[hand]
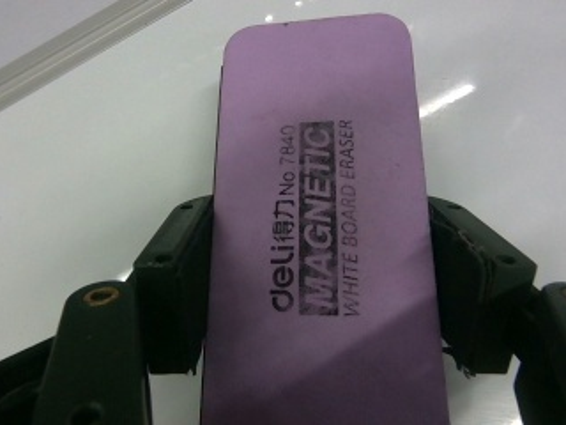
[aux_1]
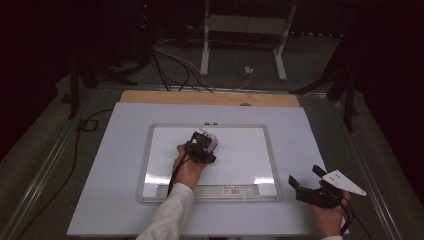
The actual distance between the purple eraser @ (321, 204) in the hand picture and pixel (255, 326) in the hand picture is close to 29 mm.
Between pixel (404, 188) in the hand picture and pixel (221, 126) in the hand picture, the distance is 44 mm.
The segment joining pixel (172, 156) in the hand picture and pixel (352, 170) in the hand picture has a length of 72 mm.
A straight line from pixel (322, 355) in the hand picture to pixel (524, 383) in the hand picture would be 35 mm long.
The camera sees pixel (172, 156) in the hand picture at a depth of 131 mm.
